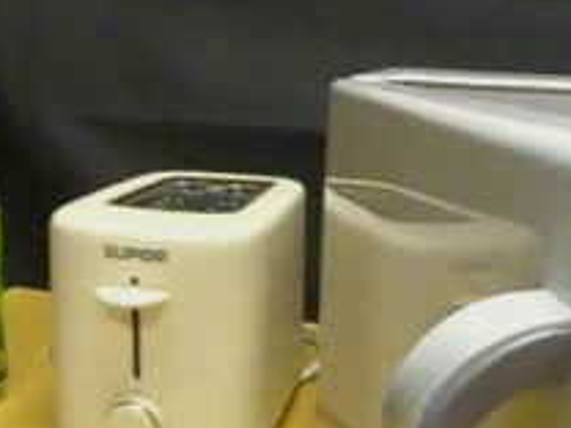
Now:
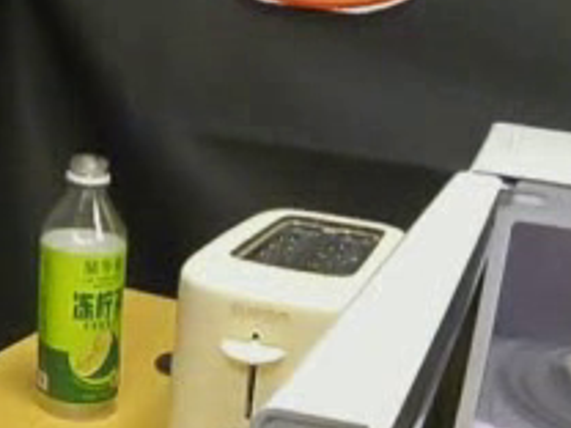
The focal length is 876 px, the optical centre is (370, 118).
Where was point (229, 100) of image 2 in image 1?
[108, 78]
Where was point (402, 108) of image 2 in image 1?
[286, 71]
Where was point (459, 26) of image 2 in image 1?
out of view
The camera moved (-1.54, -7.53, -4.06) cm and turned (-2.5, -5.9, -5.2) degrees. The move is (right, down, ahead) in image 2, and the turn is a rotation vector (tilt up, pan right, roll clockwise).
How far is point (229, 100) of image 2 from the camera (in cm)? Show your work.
In image 1: (108, 78)
Lens distortion: too large to triangulate
Depth ≈ 87.3 cm
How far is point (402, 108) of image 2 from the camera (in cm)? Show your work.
In image 1: (286, 71)
Lens distortion: too large to triangulate
Depth ≈ 85.8 cm
